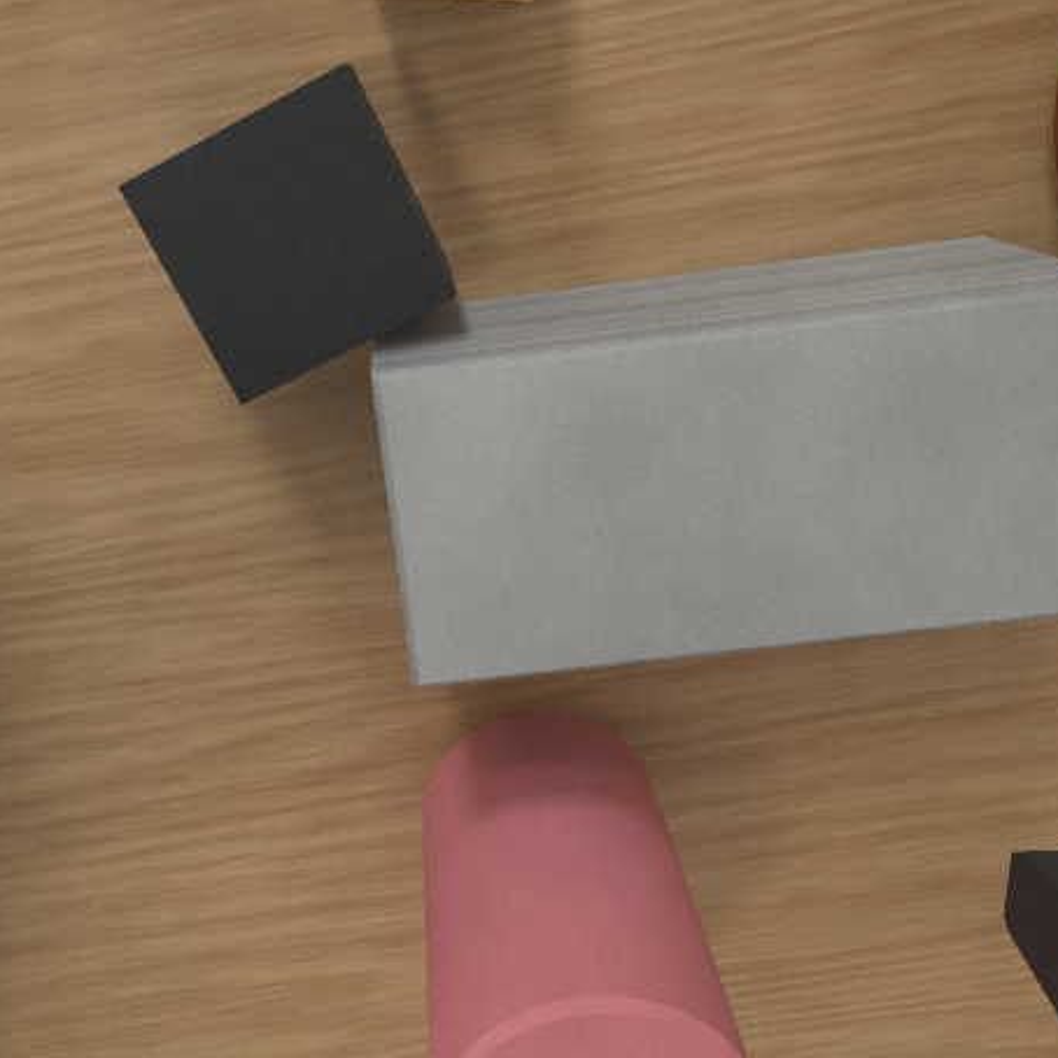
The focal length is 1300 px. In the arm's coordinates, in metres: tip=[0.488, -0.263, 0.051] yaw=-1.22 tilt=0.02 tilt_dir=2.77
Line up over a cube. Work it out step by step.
Cube: pixel (292, 234)
Spot straight below the gripper: (405, 547)
Offset right in the image ≈ -0.014 m
Offset up in the image ≈ 0.042 m
Image right, in the arm's axes = (cos(yaw), sin(yaw)) = (cos(-1.22), sin(-1.22)) = (0.344, -0.939)
Image up, in the arm's axes = (-sin(yaw), cos(yaw)) = (0.939, 0.344)
Move = offset right × image right + offset up × image up = -0.014 × (0.344, -0.939) + 0.042 × (0.939, 0.344) = (0.035, 0.028) m
New position = tip + move = (0.488, -0.263) + (0.035, 0.028) = (0.523, -0.235) m
Distance to move = √(0.035² + 0.028²) = 0.045 m
Lined up before moving (within 0.02 m)? 0.045 ≥ 0.02, so no
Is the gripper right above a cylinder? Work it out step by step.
Cylinder: pixel (560, 905)
Spot straight below the gripper: (405, 547)
Offset right in the image ≈ 0.021 m
Offset up in the image ≈ -0.051 m
Image right, in the arm's axes = (cos(yaw), sin(yaw)) = (cos(-1.22), sin(-1.22)) = (0.344, -0.939)
Image up, in the arm's axes = (-sin(yaw), cos(yaw)) = (0.939, 0.344)
Move = offset right × image right + offset up × image up = 0.021 × (0.344, -0.939) + (-0.051) × (0.939, 0.344) = (-0.041, -0.037) m
New position = tip + move = (0.488, -0.263) + (-0.041, -0.037) = (0.447, -0.300) m
Distance to move = √((-0.041)² + (-0.037)²) = 0.055 m
Lined up (within 0.02 m)? 0.055 ≥ 0.02, so no
